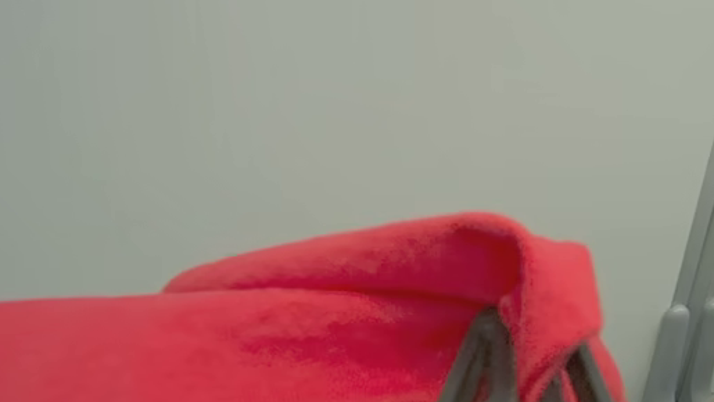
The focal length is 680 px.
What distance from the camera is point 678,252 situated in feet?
2.506

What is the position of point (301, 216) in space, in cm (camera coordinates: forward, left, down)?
(61.9, 4.6, 1.5)

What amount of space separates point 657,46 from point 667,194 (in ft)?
0.558

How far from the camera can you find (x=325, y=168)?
23.99 inches

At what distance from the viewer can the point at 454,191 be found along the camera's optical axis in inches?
25.71

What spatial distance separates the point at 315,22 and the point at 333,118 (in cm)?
7.7

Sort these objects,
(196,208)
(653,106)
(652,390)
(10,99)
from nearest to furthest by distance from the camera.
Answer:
(10,99), (196,208), (653,106), (652,390)

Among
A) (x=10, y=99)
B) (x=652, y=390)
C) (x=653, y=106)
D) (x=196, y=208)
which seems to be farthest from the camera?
(x=652, y=390)

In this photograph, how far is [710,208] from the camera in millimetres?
759

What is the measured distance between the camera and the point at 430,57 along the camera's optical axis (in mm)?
602

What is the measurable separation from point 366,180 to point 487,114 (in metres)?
0.129

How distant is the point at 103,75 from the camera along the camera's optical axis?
1.776 ft

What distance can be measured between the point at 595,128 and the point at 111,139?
435 mm

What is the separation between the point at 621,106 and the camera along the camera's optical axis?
0.672m

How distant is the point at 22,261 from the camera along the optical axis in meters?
0.570

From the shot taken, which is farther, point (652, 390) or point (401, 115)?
point (652, 390)

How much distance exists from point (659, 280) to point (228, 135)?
0.520 m

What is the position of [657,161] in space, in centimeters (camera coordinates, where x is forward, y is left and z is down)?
(70.9, -32.9, -4.8)

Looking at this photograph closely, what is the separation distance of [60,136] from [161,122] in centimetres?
6.9

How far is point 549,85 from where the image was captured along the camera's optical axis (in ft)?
2.103

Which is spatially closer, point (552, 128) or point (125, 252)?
point (125, 252)

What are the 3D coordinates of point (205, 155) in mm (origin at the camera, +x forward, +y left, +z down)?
(580, 115, -34)

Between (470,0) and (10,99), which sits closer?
(10,99)
